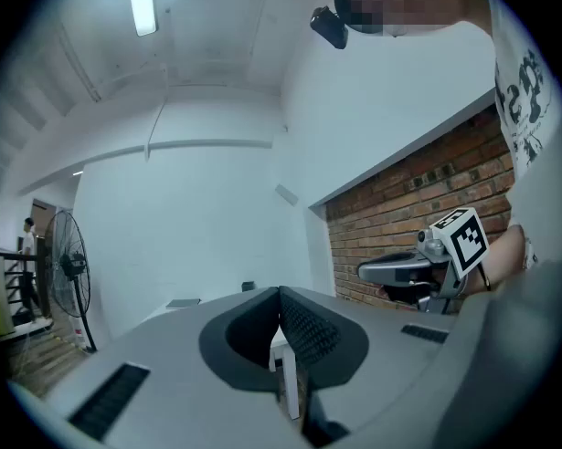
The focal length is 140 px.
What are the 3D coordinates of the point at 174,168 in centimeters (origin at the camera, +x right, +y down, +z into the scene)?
(-105.2, -55.0, 109.6)

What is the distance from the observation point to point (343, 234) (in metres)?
1.036

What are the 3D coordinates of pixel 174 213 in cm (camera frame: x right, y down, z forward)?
(-93.1, -9.6, 102.3)

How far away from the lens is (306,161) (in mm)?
1201

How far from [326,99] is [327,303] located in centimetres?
133.7

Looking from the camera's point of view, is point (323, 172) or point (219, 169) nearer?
point (323, 172)

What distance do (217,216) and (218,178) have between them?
1.253 feet

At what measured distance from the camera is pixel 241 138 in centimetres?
132.5

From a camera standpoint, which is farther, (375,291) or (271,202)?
(271,202)

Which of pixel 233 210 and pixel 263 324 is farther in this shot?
pixel 233 210

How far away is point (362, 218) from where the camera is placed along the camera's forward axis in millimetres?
852

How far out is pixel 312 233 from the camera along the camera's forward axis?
1.168 metres

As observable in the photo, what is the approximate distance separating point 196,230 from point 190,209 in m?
0.198

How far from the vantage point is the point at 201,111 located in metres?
1.271

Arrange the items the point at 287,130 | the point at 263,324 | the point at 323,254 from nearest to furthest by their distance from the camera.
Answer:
the point at 263,324 → the point at 323,254 → the point at 287,130

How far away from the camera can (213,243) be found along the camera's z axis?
1070 mm

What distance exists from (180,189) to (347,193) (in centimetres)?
143.2

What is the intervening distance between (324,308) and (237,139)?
165.0 centimetres

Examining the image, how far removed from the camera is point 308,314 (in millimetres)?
71

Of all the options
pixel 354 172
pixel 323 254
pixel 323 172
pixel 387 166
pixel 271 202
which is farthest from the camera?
pixel 271 202

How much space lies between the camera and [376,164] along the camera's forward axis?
0.582 meters

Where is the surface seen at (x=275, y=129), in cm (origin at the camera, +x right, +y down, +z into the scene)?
(-6.5, -118.1, 149.6)

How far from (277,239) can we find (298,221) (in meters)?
0.256
